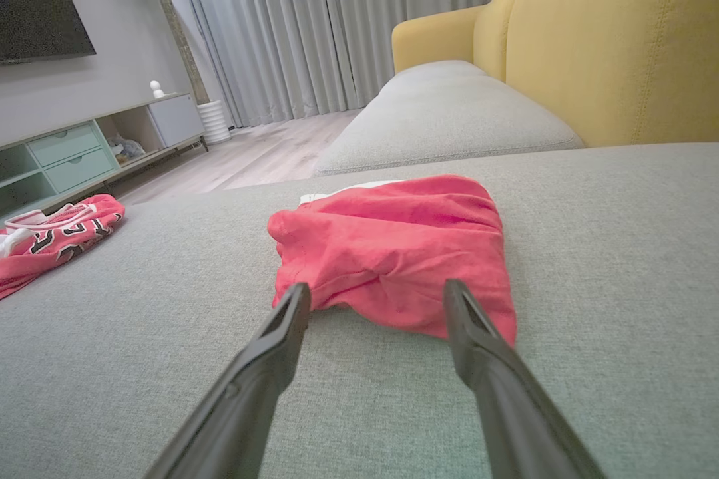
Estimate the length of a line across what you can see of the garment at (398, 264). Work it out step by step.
Actual size: about 14.5 cm
Opposite edges: (277, 274), (503, 257)
Apparent size = sqrt((503 - 277)^2 + (274 - 257)^2) = 227 px
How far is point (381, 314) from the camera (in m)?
0.186
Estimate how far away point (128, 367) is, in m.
0.231
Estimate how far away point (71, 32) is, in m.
2.072
